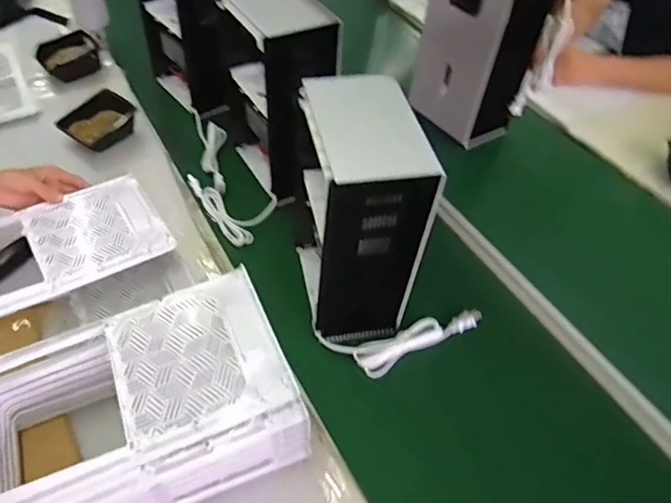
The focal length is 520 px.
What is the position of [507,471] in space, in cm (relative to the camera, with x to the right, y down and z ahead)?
(28.5, 36.6, 87.8)

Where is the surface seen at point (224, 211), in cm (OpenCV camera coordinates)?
(-21.8, -7.9, 100.6)

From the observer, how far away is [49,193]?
2.848 ft

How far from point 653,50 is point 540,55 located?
649 mm

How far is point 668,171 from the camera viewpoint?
45.08 inches

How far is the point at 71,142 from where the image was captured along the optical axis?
109.9 centimetres

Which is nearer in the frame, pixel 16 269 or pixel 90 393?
pixel 90 393

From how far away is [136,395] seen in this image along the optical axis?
1.904ft

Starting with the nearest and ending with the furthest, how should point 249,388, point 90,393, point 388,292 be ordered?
point 249,388 → point 90,393 → point 388,292

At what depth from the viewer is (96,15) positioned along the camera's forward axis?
1289 mm

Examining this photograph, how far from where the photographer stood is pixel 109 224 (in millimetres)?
813

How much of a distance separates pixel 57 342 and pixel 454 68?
925 mm

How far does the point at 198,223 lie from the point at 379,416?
1.663ft

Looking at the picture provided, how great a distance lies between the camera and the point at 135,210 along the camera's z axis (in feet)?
2.732

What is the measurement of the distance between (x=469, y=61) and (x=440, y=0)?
137 millimetres

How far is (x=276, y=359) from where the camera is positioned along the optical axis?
0.598 metres

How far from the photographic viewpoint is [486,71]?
107.1 centimetres

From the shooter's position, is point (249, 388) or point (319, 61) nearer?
point (249, 388)

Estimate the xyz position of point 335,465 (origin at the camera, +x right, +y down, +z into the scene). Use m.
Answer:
(-0.001, 0.289, 0.701)

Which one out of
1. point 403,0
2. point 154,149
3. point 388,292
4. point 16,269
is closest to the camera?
point 388,292

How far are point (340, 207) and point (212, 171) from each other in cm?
55.1

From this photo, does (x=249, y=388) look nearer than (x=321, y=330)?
Yes

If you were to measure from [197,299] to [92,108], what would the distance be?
691 mm
